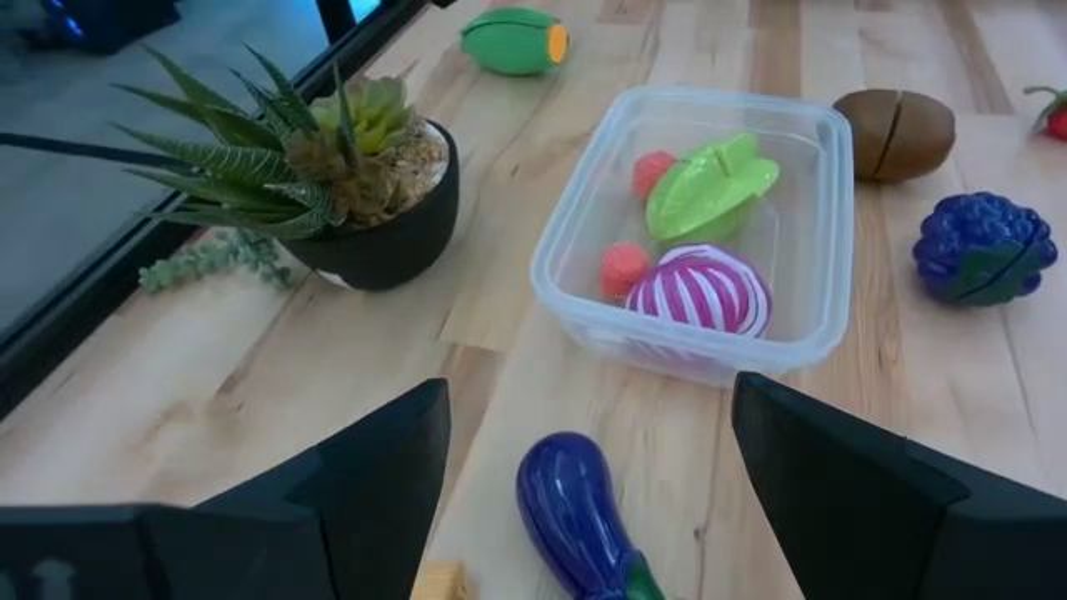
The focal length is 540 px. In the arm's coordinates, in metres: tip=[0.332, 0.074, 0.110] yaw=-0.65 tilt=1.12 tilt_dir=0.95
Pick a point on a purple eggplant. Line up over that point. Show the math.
Purple eggplant: pixel (576, 530)
Spot straight below the gripper: (588, 561)
Gap right in the picture ~ -0.004 m
Gap up in the picture ~ 0.010 m
Picture right, in the arm's axes = (cos(yaw), sin(yaw)) = (cos(-0.65), sin(-0.65)) = (0.796, -0.605)
Picture up, in the arm's axes = (-sin(yaw), cos(yaw)) = (0.605, 0.796)
Move = gap right * picture right + gap up * picture up = -0.004 * (0.796, -0.605) + 0.010 * (0.605, 0.796) = (0.003, 0.010) m
Target = tip + move = (0.332, 0.074) + (0.003, 0.010) = (0.335, 0.084) m
Length of the move = sqrt(0.003**2 + 0.010**2) = 0.010 m
Lined up to begin with (within 0.02 m)? 0.010 < 0.02, so yes
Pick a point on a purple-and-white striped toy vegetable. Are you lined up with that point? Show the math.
Purple-and-white striped toy vegetable: pixel (706, 290)
Spot straight below the gripper: (588, 561)
Gap right in the picture ~ 0.054 m
Gap up in the picture ~ 0.096 m
Picture right, in the arm's axes = (cos(yaw), sin(yaw)) = (cos(-0.65), sin(-0.65)) = (0.796, -0.605)
Picture up, in the arm's axes = (-sin(yaw), cos(yaw)) = (0.605, 0.796)
Move = gap right * picture right + gap up * picture up = 0.054 * (0.796, -0.605) + 0.096 * (0.605, 0.796) = (0.101, 0.044) m
Target = tip + move = (0.332, 0.074) + (0.101, 0.044) = (0.433, 0.118) m
Length of the move = sqrt(0.101**2 + 0.044**2) = 0.110 m
Lined up (within 0.02 m)? 0.110 >= 0.02, so no
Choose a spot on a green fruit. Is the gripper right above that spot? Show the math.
Green fruit: pixel (517, 40)
Spot straight below the gripper: (588, 561)
Gap right in the picture ~ -0.030 m
Gap up in the picture ~ 0.368 m
Picture right, in the arm's axes = (cos(yaw), sin(yaw)) = (cos(-0.65), sin(-0.65)) = (0.796, -0.605)
Picture up, in the arm's axes = (-sin(yaw), cos(yaw)) = (0.605, 0.796)
Move = gap right * picture right + gap up * picture up = -0.030 * (0.796, -0.605) + 0.368 * (0.605, 0.796) = (0.199, 0.311) m
Target = tip + move = (0.332, 0.074) + (0.199, 0.311) = (0.531, 0.385) m
Length of the move = sqrt(0.199**2 + 0.311**2) = 0.369 m
Lined up (within 0.02 m)? 0.369 >= 0.02, so no
